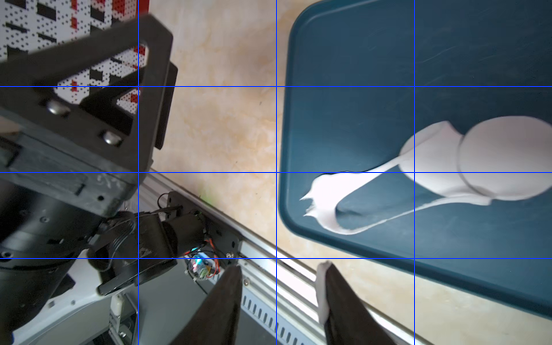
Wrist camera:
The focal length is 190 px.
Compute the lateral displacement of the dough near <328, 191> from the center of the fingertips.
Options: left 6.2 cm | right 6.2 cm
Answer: right 6.2 cm
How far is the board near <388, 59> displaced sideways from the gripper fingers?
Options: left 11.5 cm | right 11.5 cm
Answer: right 11.5 cm
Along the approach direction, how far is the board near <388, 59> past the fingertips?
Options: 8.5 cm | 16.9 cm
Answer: 16.9 cm
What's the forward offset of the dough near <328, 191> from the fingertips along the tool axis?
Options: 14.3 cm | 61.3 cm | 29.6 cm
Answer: 14.3 cm
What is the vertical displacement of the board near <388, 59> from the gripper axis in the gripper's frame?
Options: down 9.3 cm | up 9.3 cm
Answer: up 9.3 cm
